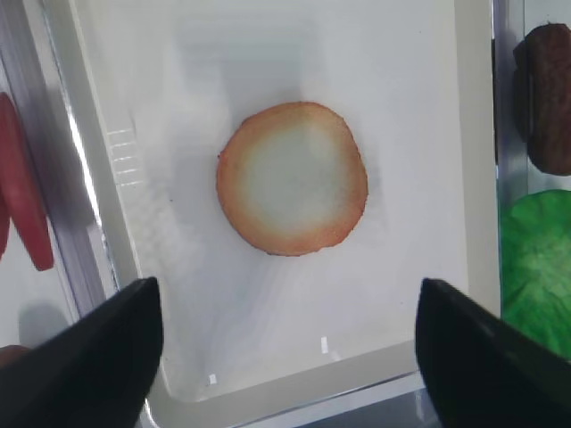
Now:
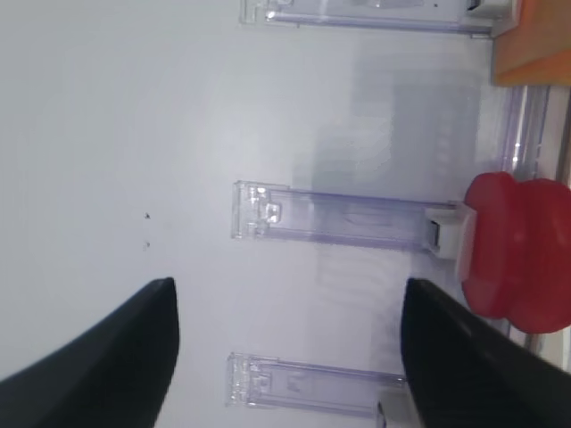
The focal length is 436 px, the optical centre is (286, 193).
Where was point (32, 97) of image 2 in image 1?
out of view
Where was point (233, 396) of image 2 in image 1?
out of view
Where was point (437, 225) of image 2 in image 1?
out of view
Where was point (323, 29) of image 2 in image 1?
out of view
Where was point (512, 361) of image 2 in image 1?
on the gripper
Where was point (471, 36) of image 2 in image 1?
out of view
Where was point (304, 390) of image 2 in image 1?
out of view
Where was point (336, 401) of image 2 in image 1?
out of view
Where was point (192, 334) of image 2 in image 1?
out of view
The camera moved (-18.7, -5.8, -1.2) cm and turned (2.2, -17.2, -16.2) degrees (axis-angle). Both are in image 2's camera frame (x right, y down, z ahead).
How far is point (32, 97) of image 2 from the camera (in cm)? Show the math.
Match in image 1: out of view, so can't triangulate
Depth ~ 30.6 cm
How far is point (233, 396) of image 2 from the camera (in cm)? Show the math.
Match in image 1: out of view, so can't triangulate
Depth ~ 32.8 cm
